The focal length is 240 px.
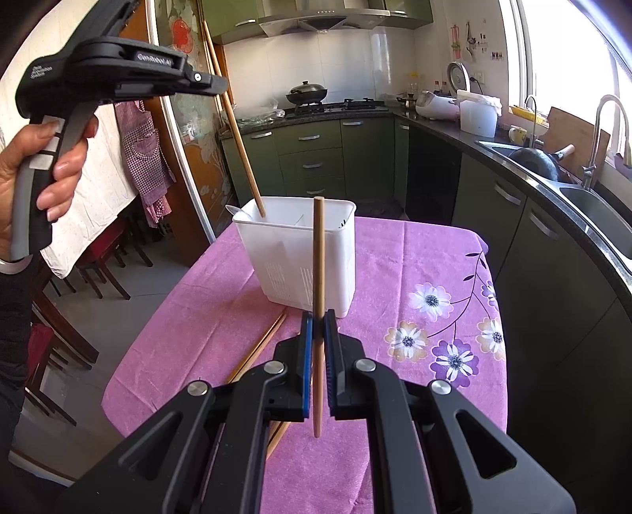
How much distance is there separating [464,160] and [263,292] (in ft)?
3.017

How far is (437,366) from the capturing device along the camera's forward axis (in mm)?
263

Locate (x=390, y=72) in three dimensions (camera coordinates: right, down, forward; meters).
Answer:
(0.689, -1.701, 1.627)

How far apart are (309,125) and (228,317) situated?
5.084ft

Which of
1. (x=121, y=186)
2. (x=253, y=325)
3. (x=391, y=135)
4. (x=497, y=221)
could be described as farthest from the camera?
(x=391, y=135)

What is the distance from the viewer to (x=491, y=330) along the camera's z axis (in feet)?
0.914

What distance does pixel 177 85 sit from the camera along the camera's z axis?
136 mm

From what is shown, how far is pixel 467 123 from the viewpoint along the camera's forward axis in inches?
34.98

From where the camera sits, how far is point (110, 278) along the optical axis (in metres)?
1.333

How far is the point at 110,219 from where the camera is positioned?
860 mm

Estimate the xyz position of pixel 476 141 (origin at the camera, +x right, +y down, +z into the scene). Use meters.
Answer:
(0.679, -0.499, 0.759)

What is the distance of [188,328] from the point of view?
0.363m

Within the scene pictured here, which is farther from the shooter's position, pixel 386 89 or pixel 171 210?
pixel 386 89

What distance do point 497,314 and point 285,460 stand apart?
36.0 cm

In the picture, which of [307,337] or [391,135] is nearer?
[307,337]

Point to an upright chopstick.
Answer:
(317, 254)

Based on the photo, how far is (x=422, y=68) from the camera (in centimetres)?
146.4

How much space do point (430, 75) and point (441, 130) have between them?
1062 mm
